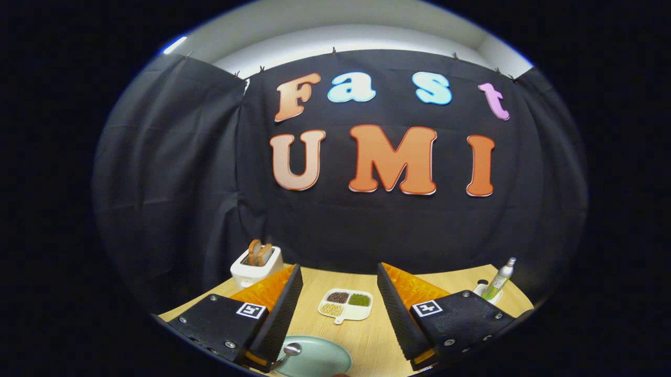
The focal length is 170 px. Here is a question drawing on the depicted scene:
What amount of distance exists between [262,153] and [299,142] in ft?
0.82

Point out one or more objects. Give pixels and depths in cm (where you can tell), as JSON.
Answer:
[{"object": "wooden table", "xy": [367, 332]}, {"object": "white toaster", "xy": [256, 271], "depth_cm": 39.0}, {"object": "pale green plate", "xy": [320, 361]}, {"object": "metal spoon", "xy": [291, 349]}, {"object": "white divided dish", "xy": [346, 305], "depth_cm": 43.7}, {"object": "small bottle", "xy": [499, 279]}]

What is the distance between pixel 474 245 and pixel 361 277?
56.1 centimetres

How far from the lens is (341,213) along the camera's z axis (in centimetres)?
77.3

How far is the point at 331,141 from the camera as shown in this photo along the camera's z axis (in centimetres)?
73.3

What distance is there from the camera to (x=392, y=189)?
684 millimetres

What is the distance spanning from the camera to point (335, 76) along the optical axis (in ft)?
2.22

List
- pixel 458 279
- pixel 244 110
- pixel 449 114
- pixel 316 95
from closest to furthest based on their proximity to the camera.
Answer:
pixel 458 279 < pixel 449 114 < pixel 316 95 < pixel 244 110

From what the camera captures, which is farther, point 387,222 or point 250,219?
point 250,219

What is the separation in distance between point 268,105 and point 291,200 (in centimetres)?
65.5

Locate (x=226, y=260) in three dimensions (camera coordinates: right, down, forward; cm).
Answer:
(-68.4, 45.5, 80.4)

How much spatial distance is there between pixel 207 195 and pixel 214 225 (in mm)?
201

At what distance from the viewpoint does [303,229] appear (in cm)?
85.4

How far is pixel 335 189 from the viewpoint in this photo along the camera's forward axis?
0.76 meters

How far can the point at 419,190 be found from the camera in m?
0.65

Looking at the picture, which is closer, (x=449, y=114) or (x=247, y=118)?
(x=449, y=114)

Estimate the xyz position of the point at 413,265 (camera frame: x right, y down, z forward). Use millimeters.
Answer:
(352, 379, 692)

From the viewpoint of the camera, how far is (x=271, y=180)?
0.88 meters
